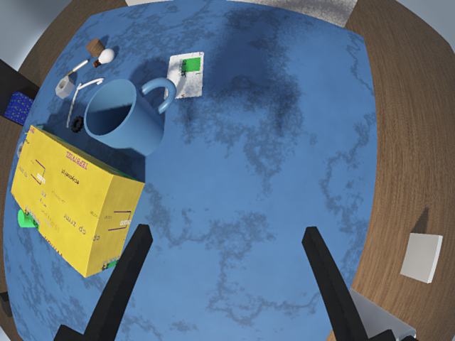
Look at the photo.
Aligning the TCP with the cylinder seen at (x=95, y=47) requires a shift to the left.
The gap from the gripper tips to the nut seen at (x=66, y=89) is around 39 centimetres.
Seen from the wrist camera, the gear is offset from the fingertips by 24 centimetres left.
The lateral correction needed for the bulb is to the left.
Horizontally, the spot at (x=258, y=179) is offset from the gripper to the right.
In the photo, the box seen at (x=75, y=201) is found to the left of the gripper.
Using the gripper's own axes, the move from the fingertips to the mug is 9 centimetres left, 6 centimetres up and 9 centimetres forward.
